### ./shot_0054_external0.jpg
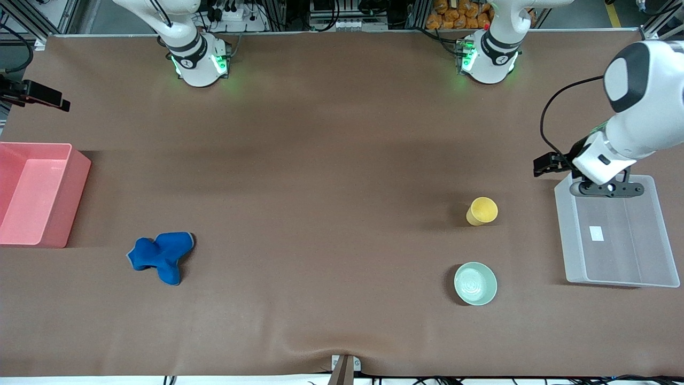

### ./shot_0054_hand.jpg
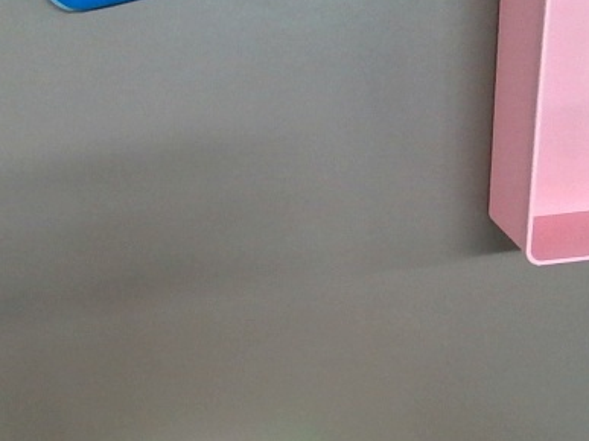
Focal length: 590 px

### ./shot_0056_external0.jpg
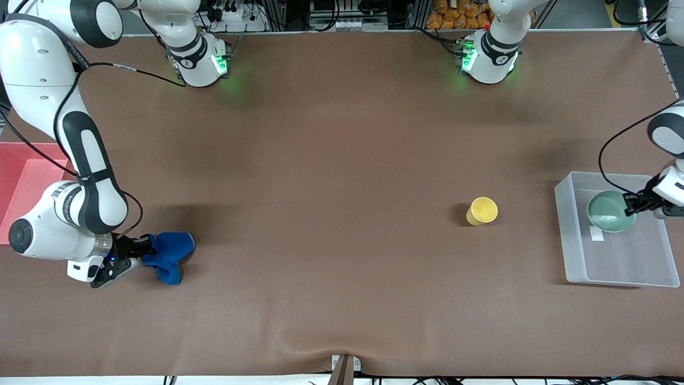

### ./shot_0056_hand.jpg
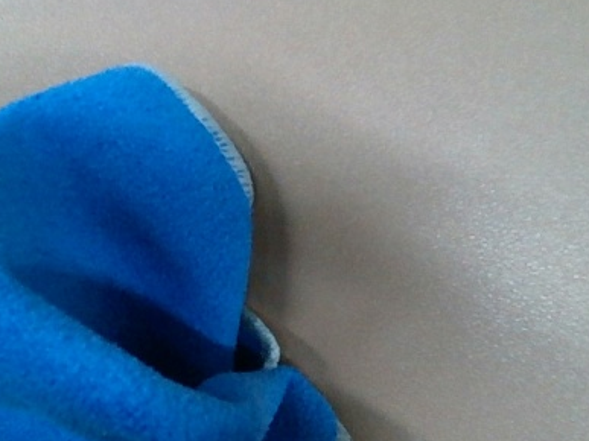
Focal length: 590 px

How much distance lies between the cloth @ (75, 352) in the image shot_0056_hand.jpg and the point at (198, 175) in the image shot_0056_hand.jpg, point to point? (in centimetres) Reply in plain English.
The cloth @ (75, 352) in the image shot_0056_hand.jpg and the point at (198, 175) in the image shot_0056_hand.jpg are 5.7 centimeters apart.
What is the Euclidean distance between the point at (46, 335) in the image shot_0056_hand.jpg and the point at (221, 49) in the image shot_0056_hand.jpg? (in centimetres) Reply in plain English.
The 3D distance between the point at (46, 335) in the image shot_0056_hand.jpg and the point at (221, 49) in the image shot_0056_hand.jpg comes to 9.8 centimeters.
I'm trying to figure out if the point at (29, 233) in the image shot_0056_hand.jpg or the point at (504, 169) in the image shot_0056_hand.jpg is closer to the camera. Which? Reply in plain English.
Of the two, the point at (29, 233) in the image shot_0056_hand.jpg and the point at (504, 169) in the image shot_0056_hand.jpg, the one nearest the camera is the point at (29, 233) in the image shot_0056_hand.jpg.
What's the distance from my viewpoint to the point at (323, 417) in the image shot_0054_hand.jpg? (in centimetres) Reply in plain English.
The point at (323, 417) in the image shot_0054_hand.jpg lies at roughly 68.2 centimeters from the camera.
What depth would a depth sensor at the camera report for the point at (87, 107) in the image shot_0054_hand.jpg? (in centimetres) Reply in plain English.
The distance from the camera to the point at (87, 107) in the image shot_0054_hand.jpg is 55.1 centimeters.
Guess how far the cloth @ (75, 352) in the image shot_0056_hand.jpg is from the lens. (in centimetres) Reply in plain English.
In camera coordinates, the cloth @ (75, 352) in the image shot_0056_hand.jpg has a depth of 10.9 centimeters.
